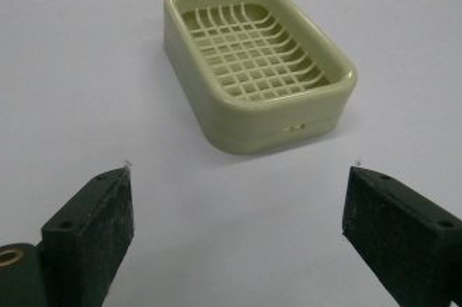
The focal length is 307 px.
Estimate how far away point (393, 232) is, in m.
0.076
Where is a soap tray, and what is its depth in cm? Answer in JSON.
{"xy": [261, 71], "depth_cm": 18.3}
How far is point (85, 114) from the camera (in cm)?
17.8
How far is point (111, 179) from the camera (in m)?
0.090
